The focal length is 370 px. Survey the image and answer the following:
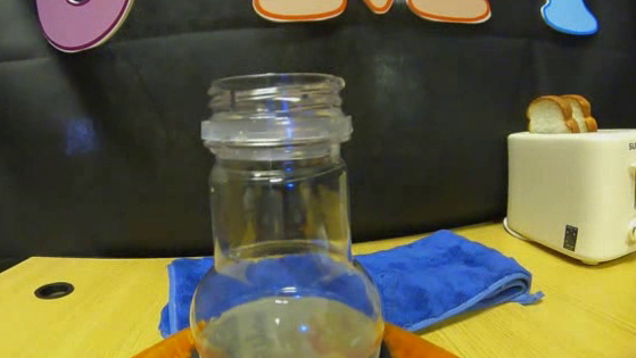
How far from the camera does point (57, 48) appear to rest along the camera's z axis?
14.44 inches

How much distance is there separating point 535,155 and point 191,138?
0.422 metres

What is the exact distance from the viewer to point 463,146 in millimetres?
460

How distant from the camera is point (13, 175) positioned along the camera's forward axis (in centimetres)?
39.5

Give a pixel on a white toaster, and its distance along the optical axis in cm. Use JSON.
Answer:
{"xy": [581, 192], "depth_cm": 30.6}

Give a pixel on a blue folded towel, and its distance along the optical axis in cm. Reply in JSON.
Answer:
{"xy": [430, 277], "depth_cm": 30.3}

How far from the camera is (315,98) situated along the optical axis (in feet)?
0.279

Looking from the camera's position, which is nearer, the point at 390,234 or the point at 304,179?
the point at 304,179

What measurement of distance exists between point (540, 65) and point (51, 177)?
0.735m

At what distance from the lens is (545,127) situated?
0.386 metres

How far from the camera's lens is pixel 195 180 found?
0.427 meters

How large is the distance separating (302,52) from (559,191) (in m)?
0.351

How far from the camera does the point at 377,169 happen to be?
1.497 feet

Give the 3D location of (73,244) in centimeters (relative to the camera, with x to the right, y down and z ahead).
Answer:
(-35.3, 11.4, 43.6)

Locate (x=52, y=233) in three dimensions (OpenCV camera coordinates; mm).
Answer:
(-387, 97, 427)

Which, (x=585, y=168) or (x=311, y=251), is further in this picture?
(x=585, y=168)

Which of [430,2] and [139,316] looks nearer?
[139,316]

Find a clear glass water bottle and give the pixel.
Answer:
[288, 317]

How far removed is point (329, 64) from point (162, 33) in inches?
8.30

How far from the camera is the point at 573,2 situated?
1.436 feet
